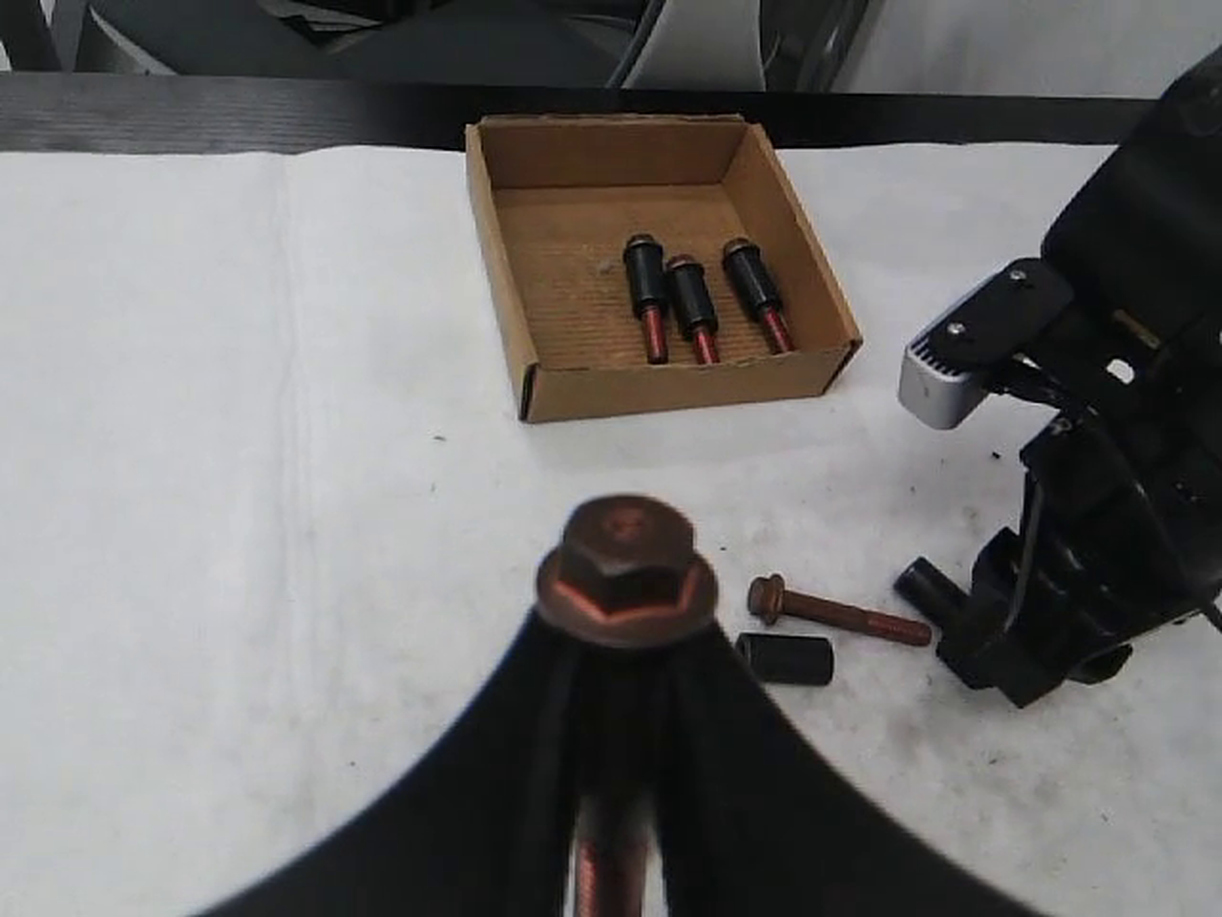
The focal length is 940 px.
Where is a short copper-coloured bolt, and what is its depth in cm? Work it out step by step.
Position in the image: (625, 583)
Opposite edges: (539, 571), (711, 571)
Span in pixels = 711 - 539 = 172 px
Physical span ≈ 1.9 cm
Distance from the camera = focal length * physical span / span in pixels = 940 * 1.9 / 172 = 10.4 cm
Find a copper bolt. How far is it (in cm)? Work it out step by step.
Position in the image: (770, 600)
Opposite edges: (749, 592), (910, 645)
Span in pixels = sqrt((910 - 749)^2 + (645 - 592)^2) = 169 px
Physical span ≈ 7.0 cm
Distance from the camera = focal length * physical span / span in pixels = 940 * 7.0 / 169 = 38.9 cm
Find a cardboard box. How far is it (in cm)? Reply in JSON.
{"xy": [562, 186], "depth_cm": 50.2}
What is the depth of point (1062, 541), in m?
0.298
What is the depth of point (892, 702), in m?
0.365
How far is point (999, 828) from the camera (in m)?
0.344
